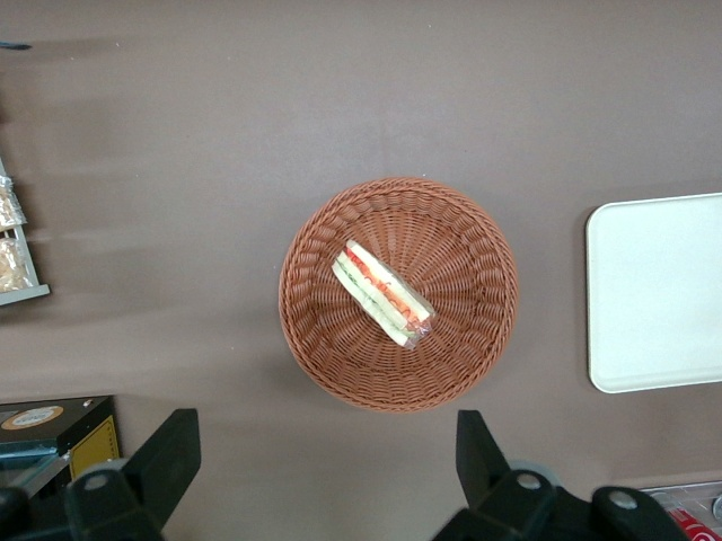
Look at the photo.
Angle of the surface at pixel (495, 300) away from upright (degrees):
32°
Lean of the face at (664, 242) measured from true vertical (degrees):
90°
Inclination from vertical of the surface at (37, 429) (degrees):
3°
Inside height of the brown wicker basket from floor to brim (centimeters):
4.5 cm
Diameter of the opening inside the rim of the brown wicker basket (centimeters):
27.4 cm
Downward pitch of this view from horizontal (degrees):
83°
